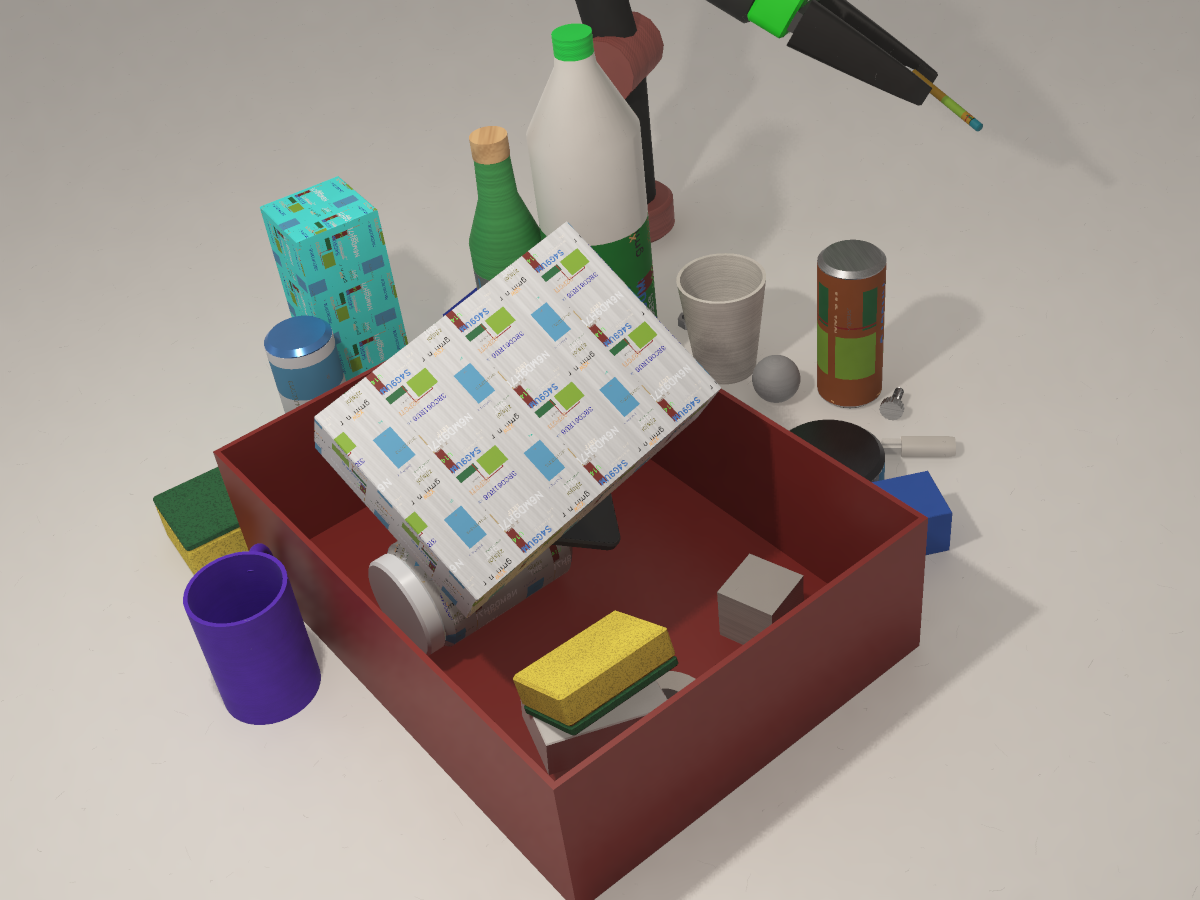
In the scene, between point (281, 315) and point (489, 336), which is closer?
point (489, 336)

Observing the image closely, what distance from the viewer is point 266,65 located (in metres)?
1.801

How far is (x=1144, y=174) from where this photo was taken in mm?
1401

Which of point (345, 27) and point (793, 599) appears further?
point (345, 27)

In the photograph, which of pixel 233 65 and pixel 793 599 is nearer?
pixel 793 599

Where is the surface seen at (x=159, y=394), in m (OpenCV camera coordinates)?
(-0.397, -0.050, 1.285)

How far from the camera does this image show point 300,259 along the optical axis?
3.615ft

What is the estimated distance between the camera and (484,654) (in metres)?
1.004

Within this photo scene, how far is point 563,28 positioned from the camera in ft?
3.452

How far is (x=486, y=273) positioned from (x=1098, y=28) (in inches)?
35.34

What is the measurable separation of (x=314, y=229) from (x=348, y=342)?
0.345ft

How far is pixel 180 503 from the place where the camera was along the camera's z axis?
1103 mm

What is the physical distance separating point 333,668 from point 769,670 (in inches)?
12.98

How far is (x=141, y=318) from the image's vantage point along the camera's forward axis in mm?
1383

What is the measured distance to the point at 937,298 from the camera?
1278 millimetres

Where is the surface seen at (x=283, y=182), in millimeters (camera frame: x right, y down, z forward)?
(-347, -293, 1563)

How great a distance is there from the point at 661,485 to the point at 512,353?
9.79 inches
